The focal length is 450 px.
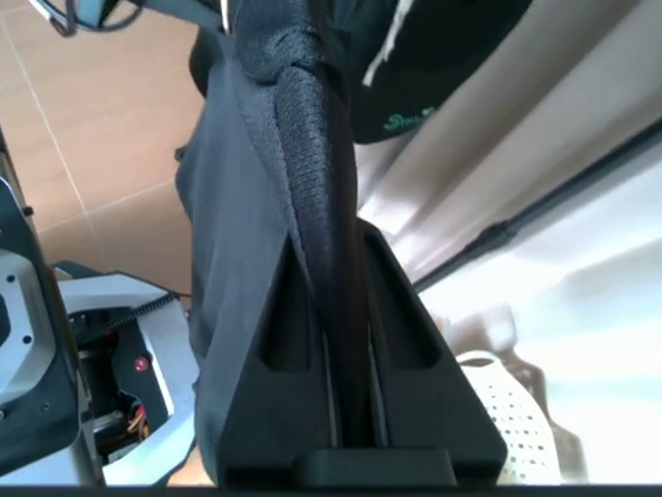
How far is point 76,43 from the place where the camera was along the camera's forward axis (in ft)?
4.403

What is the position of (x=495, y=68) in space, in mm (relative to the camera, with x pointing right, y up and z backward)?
(280, 307, -778)

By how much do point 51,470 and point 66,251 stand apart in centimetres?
95.6

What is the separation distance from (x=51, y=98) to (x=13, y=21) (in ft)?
1.012

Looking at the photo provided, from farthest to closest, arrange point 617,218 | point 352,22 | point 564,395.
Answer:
point 564,395 > point 617,218 > point 352,22

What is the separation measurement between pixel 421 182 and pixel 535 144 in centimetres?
35.2

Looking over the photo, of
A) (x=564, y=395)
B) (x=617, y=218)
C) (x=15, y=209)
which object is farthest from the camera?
(x=564, y=395)

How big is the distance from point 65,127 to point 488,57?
3.776 feet

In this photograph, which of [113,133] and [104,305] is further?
[113,133]

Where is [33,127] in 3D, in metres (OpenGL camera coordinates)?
(-0.857, 0.349, -1.211)

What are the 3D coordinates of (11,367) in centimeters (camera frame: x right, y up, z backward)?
(-27.6, -10.4, -36.1)

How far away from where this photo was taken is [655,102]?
0.621 metres

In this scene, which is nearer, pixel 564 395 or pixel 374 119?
pixel 374 119

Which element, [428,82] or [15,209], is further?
[428,82]

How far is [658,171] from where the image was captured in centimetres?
67.6

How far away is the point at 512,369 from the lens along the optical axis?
124.3 cm

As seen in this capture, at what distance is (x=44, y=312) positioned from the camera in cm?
39.2

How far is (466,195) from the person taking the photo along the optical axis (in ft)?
3.403

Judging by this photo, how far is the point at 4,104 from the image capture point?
1.209 m

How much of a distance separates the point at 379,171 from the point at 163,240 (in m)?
0.631

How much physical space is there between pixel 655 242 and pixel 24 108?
154.3 cm

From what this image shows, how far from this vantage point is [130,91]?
1334mm

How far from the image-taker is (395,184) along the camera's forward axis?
3.944 ft
